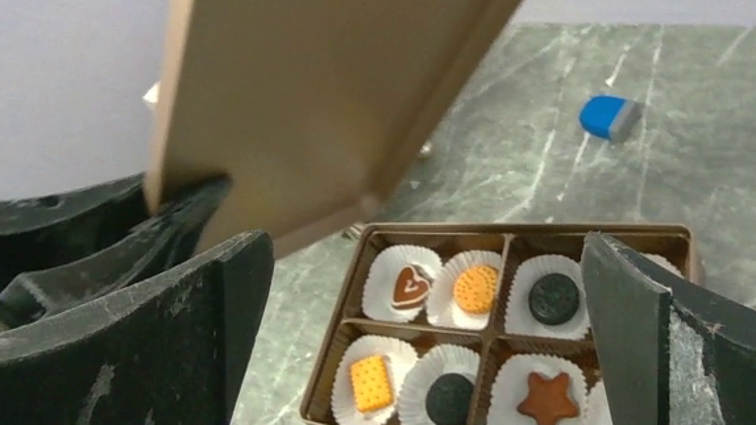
Q: A horizontal scan of the image sees the heart before the brown star. At which edge, left or right, does the scan finish?
A: right
Q: Between the brown star and the heart, which would max() with key set to pixel x return, the heart or the brown star?
A: the brown star
